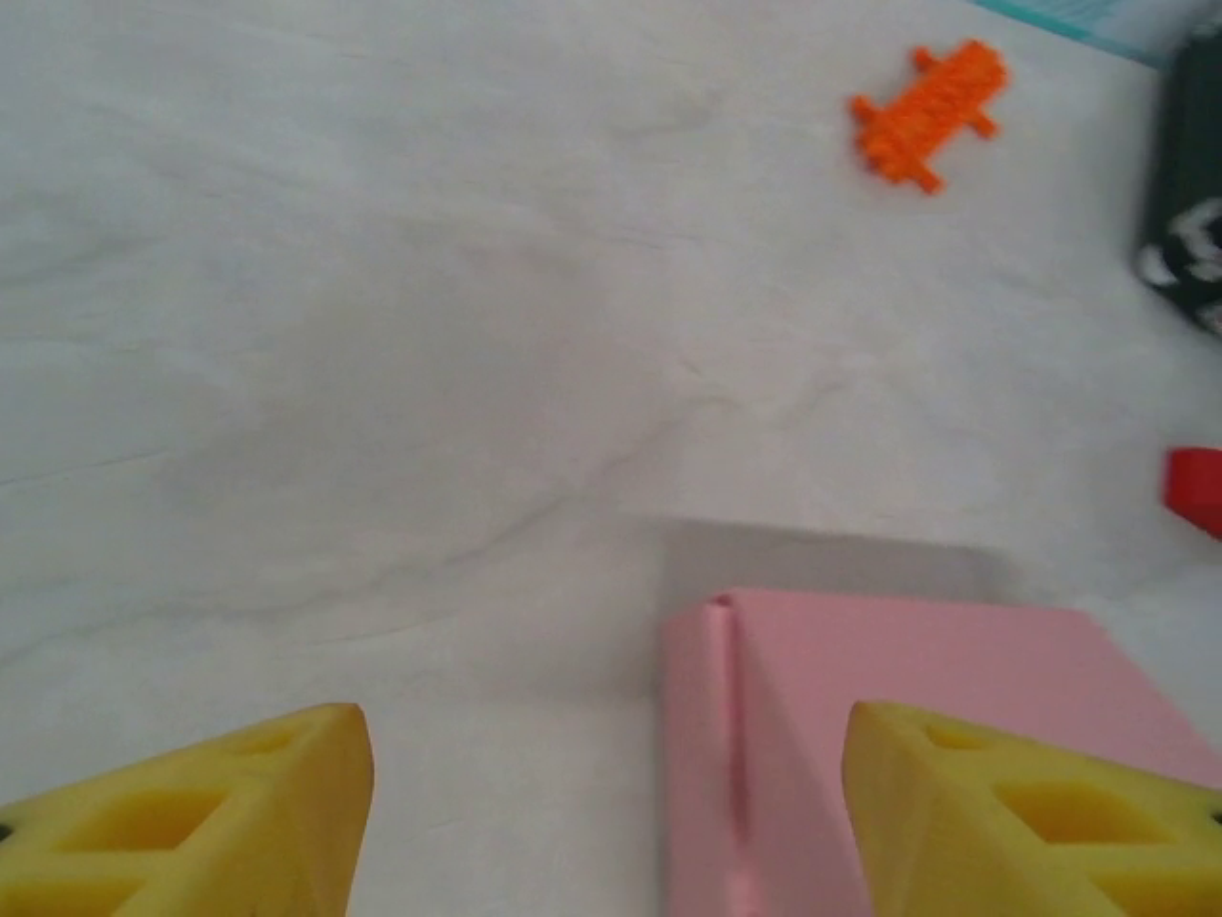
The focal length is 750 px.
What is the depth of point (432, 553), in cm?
23.3
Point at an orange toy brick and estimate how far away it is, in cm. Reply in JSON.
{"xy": [905, 132], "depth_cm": 34.1}
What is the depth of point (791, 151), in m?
0.339
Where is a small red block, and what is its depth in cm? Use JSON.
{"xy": [1194, 469], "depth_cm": 35.1}
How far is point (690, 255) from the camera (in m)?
0.302
